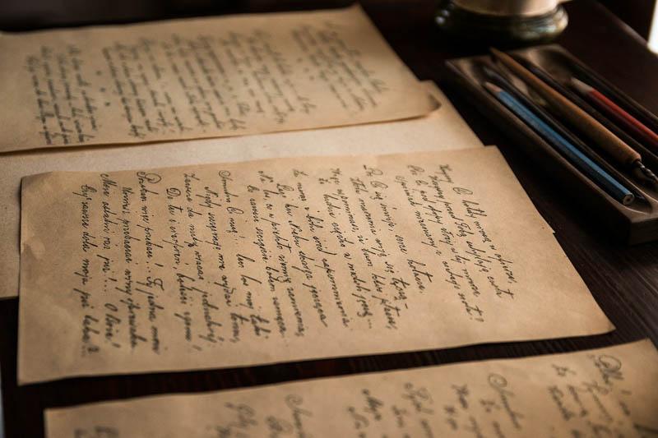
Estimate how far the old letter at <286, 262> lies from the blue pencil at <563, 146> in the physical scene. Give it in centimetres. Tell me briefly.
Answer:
Approximately 15.6 cm.
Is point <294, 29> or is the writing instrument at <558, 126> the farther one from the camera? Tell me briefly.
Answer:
That's point <294, 29>.
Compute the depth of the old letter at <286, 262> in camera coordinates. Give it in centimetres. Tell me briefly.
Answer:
Estimated at 56.0 cm.
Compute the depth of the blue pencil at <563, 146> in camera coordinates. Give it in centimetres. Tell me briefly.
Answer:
62.2 cm or so.
